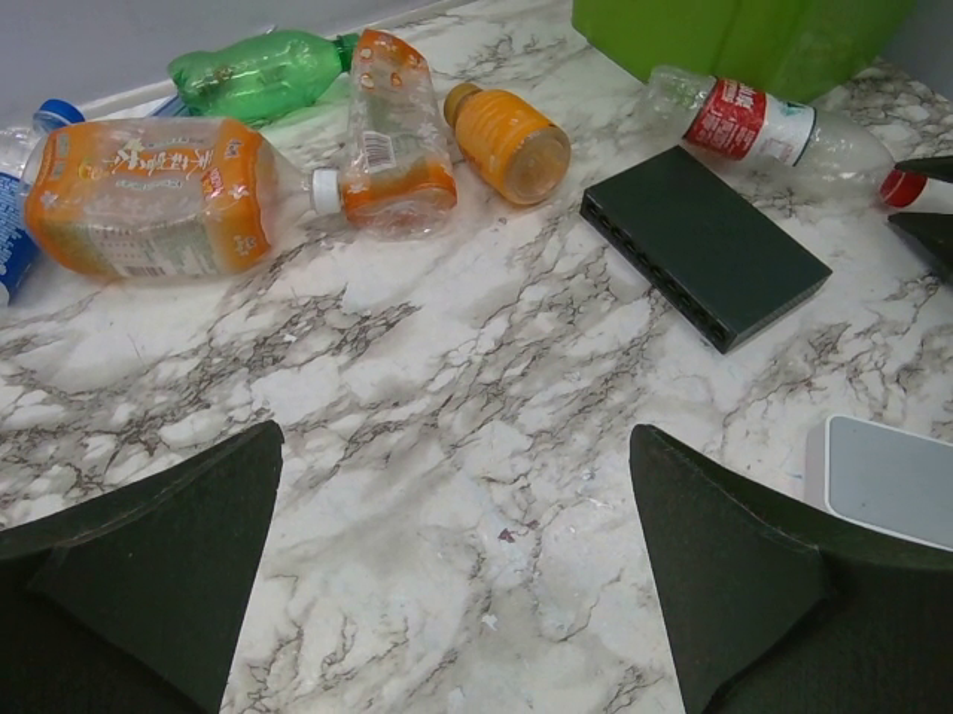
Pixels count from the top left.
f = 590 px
If the bottle at 517,149 were stacked directly on top of the blue cap at 54,115, which way would the bottle at 517,149 have to shift sideways in the image: right or left?

left

If I stand where the camera is, which way do I move my hand to go from the blue cap at 54,115 to the bottle at 517,149, left or right?

right

